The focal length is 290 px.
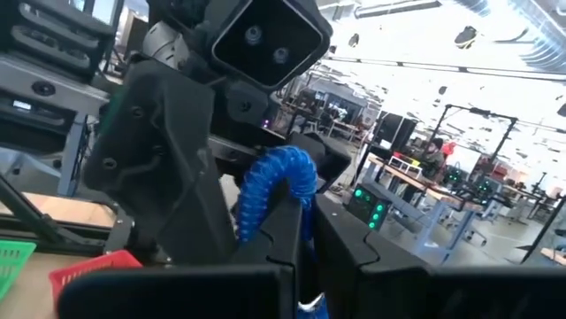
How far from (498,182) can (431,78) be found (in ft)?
6.35

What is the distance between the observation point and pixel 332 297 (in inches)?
3.12

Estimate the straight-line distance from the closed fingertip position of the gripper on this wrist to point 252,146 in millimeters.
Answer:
66

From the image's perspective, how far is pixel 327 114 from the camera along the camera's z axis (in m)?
5.10

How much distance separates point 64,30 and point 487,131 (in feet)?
15.29

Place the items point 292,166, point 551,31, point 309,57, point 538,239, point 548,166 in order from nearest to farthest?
point 292,166 → point 309,57 → point 538,239 → point 551,31 → point 548,166

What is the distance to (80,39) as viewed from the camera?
4.36 inches

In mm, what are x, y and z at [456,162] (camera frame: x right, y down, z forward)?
(2021, 58, 3295)

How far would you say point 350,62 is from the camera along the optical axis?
5.08 metres

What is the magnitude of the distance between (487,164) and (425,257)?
1347 mm

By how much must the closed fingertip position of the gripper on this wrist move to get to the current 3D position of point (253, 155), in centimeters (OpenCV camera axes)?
(-2.6, -2.0, 5.1)

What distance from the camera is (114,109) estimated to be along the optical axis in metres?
0.10

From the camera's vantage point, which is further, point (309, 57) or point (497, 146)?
point (497, 146)

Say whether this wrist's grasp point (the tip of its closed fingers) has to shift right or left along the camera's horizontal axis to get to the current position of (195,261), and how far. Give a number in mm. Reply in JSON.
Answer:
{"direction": "left", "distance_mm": 39}

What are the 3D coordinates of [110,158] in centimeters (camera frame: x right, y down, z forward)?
(-6.6, 0.0, 11.0)

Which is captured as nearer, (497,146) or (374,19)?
(497,146)

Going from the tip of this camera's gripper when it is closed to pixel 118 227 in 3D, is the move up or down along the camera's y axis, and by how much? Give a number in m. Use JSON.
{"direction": "down", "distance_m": 0.124}

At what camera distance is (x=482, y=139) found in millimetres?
3782

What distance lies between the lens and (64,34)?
0.11 m

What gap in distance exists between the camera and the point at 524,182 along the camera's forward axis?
13.535 ft

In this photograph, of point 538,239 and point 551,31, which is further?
point 551,31

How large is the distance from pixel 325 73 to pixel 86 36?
537.7 cm

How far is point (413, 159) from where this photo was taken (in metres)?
3.54

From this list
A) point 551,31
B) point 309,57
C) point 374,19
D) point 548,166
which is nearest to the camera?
point 309,57

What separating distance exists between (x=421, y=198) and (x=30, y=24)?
3.76m

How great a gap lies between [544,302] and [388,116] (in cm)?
429.9

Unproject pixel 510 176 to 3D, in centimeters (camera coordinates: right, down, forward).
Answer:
(336.6, 28.2, 418.2)
